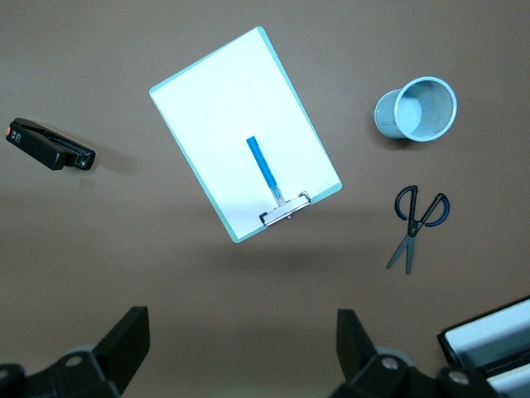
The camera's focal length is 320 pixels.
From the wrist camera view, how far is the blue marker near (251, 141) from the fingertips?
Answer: 16.4 inches.
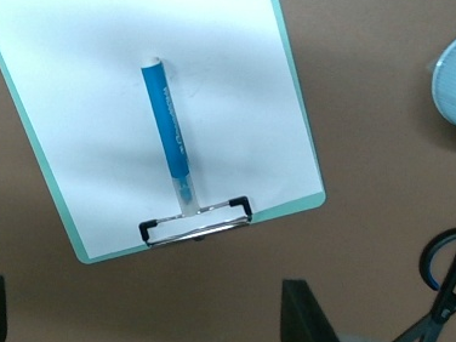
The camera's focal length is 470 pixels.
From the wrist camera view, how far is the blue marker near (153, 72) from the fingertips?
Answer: 8.4 inches.
